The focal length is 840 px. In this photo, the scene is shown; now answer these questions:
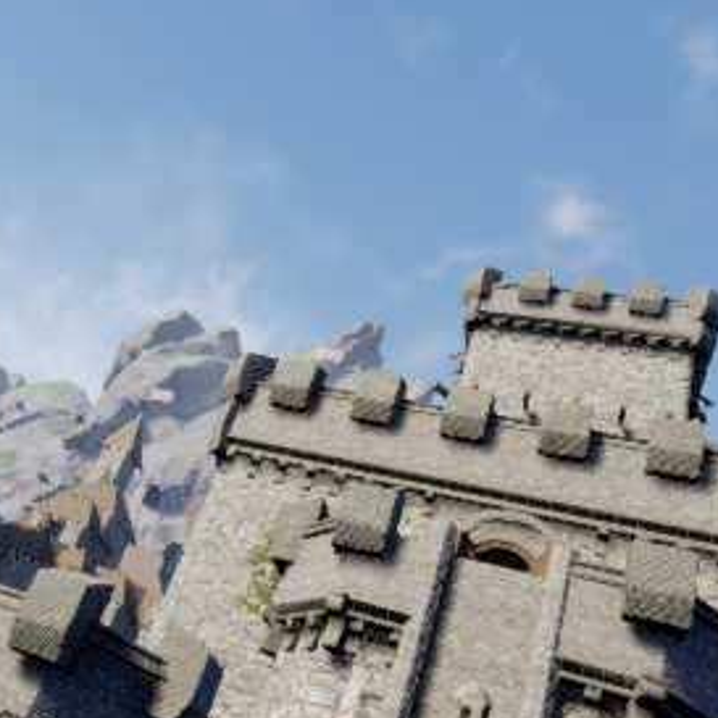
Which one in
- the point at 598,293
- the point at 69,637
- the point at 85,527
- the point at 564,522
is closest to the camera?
the point at 69,637

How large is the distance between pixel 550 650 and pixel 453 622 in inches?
92.6

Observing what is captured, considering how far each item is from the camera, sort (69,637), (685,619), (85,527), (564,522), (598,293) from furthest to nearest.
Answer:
1. (85,527)
2. (598,293)
3. (564,522)
4. (685,619)
5. (69,637)

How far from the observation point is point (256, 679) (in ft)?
80.6

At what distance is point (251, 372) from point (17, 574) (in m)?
43.6

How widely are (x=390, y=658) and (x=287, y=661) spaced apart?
3.25 m

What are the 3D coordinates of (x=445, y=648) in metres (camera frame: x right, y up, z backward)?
(1.97, -7.16, -21.34)

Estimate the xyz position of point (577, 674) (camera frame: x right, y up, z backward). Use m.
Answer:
(4.78, -7.28, -20.47)

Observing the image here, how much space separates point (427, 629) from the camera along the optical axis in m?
21.3

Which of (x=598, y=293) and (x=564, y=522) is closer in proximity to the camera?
(x=564, y=522)

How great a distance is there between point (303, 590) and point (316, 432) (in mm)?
7130

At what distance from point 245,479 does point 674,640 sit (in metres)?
13.7

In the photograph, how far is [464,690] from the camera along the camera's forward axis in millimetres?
20571

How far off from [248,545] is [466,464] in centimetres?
747

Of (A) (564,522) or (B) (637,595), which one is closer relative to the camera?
(B) (637,595)

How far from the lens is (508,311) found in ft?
149

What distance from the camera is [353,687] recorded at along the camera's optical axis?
20652 millimetres

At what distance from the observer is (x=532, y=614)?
71.3ft

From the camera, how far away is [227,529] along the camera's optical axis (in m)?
27.7

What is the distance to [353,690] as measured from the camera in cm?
2062

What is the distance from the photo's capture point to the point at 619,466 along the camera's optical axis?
2749cm

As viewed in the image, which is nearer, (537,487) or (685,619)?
(685,619)

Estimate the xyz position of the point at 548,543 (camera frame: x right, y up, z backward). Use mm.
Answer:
(5331, -5509, -26456)
